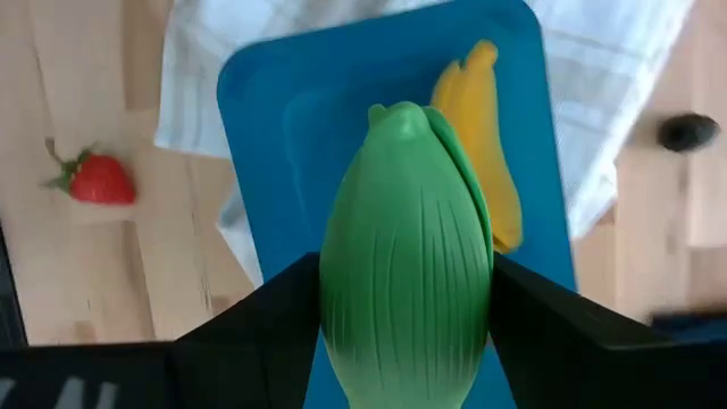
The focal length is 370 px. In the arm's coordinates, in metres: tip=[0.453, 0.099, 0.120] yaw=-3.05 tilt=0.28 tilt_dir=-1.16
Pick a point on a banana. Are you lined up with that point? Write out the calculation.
Banana: pixel (483, 136)
Spot straight below the gripper: (406, 268)
Error right in the image ≈ 0.036 m
Error up in the image ≈ 0.045 m
Image right, in the arm's axes = (cos(yaw), sin(yaw)) = (cos(-3.05), sin(-3.05)) = (-0.996, -0.091)
Image up, in the arm's axes = (-sin(yaw), cos(yaw)) = (0.091, -0.996)
Move = error right × image right + error up × image up = 0.036 × (-0.996, -0.091) + 0.045 × (0.091, -0.996) = (-0.032, -0.048) m
Target = tip + move = (0.453, 0.099) + (-0.032, -0.048) = (0.421, 0.051) m
Length of the move = √((-0.032)² + (-0.048)²) = 0.058 m
Lined up (within 0.02 m)? 0.058 ≥ 0.02, so no
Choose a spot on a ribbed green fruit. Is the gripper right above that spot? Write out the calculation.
Ribbed green fruit: pixel (406, 256)
Spot straight below the gripper: (406, 268)
Error right in the image ≈ 0.000 m
Error up in the image ≈ 0.011 m
Image right, in the arm's axes = (cos(yaw), sin(yaw)) = (cos(-3.05), sin(-3.05)) = (-0.996, -0.091)
Image up, in the arm's axes = (-sin(yaw), cos(yaw)) = (0.091, -0.996)
Move = error right × image right + error up × image up = 0.000 × (-0.996, -0.091) + 0.011 × (0.091, -0.996) = (0.001, -0.011) m
Target = tip + move = (0.453, 0.099) + (0.001, -0.011) = (0.454, 0.088) m
Length of the move = √(0.001² + (-0.011)²) = 0.011 m
Lined up (within 0.02 m)? 0.011 < 0.02, so yes
